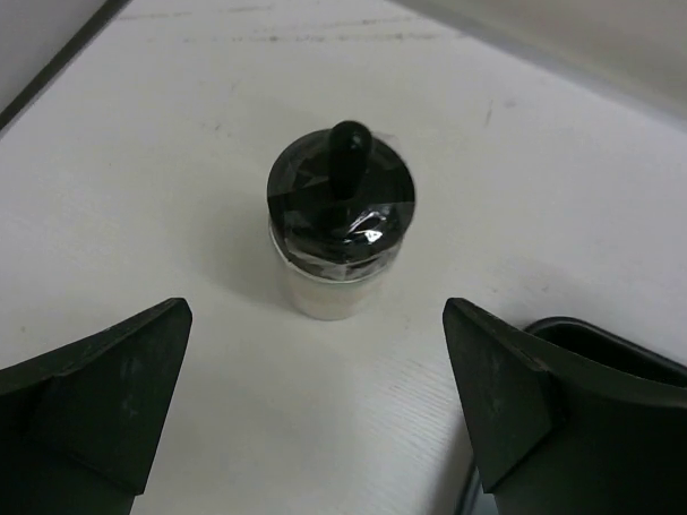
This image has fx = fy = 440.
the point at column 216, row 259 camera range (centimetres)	28
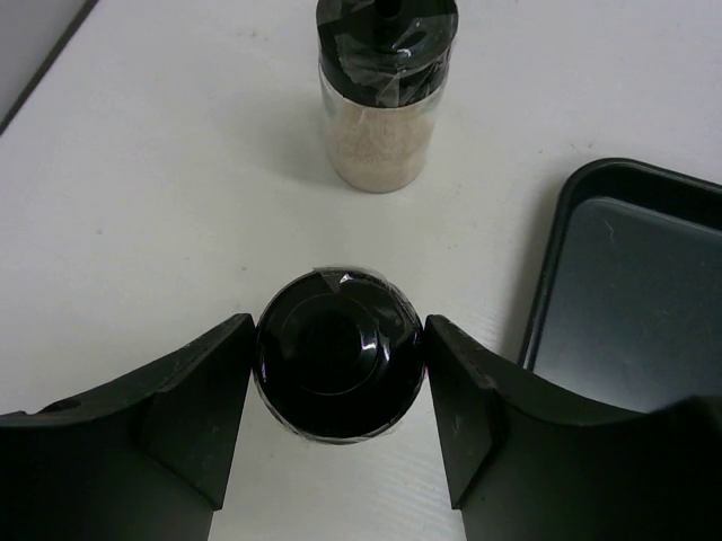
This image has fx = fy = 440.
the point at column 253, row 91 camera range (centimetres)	31
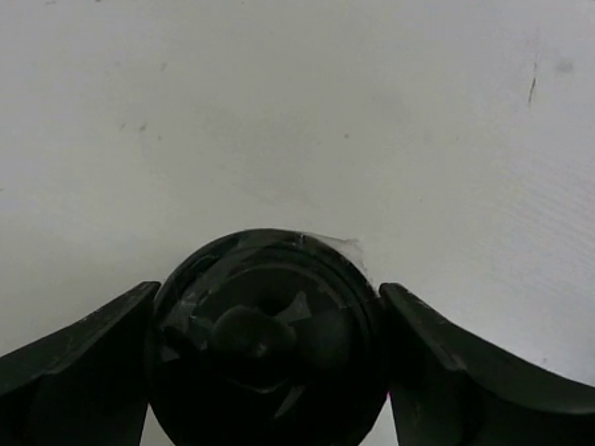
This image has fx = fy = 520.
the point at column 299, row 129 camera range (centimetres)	26
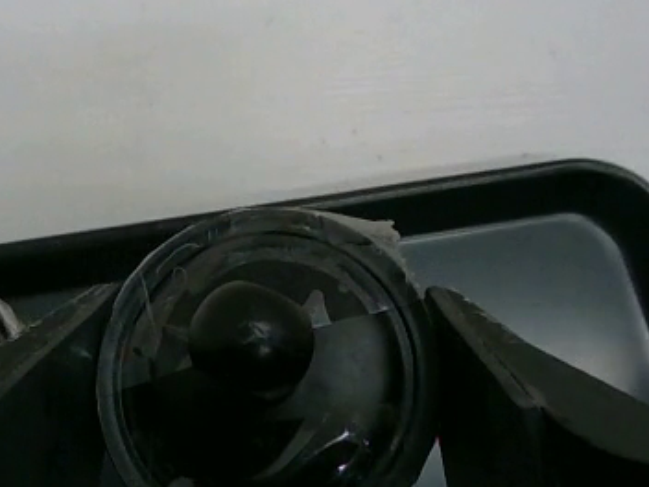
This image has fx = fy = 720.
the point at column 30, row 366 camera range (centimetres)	9
